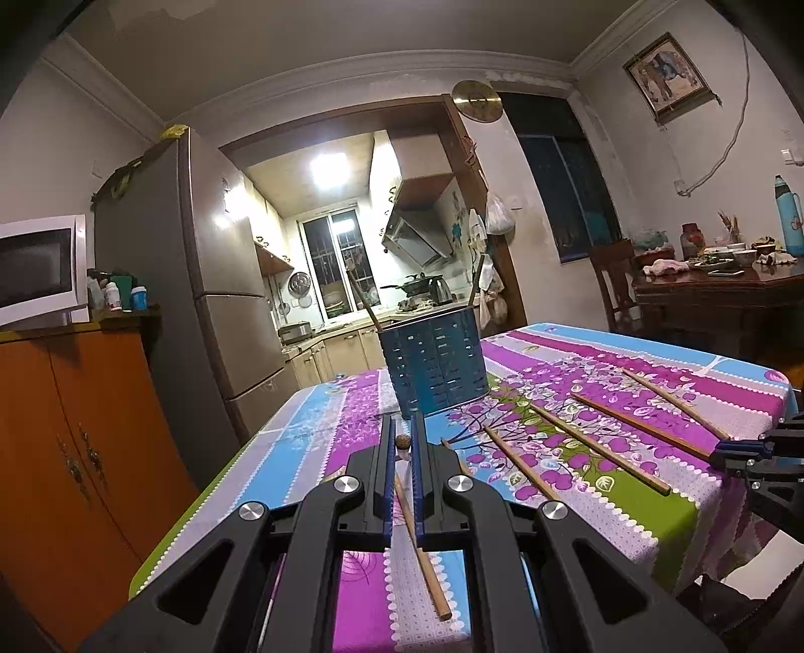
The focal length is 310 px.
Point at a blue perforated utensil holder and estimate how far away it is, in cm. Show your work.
Position in the image: (433, 356)
Opposite edges: (389, 375), (481, 350)
Size in pixels = sqrt((481 - 389)^2 + (375 - 350)^2) = 95 px
Actual size: about 14.5 cm
Depth = focal length * actual size / size in pixels = 310 * 14.5 / 95 = 47.3 cm
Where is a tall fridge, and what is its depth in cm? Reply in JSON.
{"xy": [177, 227], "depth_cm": 82.0}
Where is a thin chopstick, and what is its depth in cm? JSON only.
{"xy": [604, 409], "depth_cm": 30.4}
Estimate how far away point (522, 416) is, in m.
0.367
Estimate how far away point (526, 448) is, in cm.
29.3
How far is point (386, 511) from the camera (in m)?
0.071
